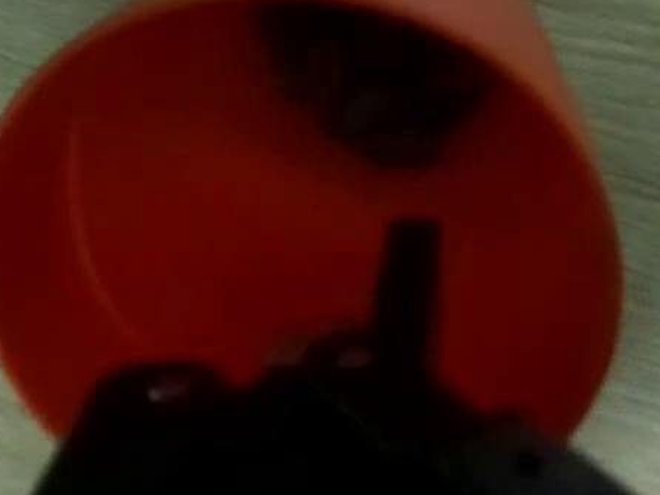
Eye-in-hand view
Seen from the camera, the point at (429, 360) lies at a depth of 5 in.
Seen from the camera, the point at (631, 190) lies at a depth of 10 in.
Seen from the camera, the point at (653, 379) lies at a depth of 11 in.
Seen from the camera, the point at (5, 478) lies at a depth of 13 in.
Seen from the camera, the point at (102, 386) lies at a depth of 5 in.
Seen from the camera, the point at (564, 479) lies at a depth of 4 in.
